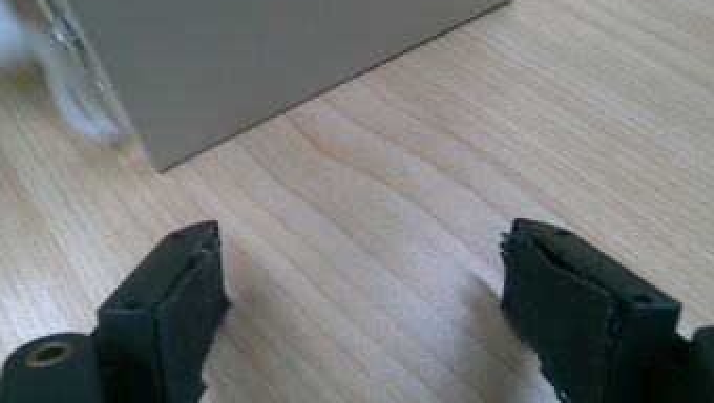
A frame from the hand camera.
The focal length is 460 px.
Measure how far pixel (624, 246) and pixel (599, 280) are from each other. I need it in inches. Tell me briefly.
The 3D distance between pixel (624, 246) and pixel (599, 280) comes to 2.3 inches.

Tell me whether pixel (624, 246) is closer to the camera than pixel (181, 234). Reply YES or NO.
NO

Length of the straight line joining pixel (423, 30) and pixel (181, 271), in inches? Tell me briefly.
Straight-line distance, pixel (423, 30) to pixel (181, 271): 4.7 inches.

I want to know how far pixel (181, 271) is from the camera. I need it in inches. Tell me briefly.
The distance between the lens and pixel (181, 271) is 2.7 inches.

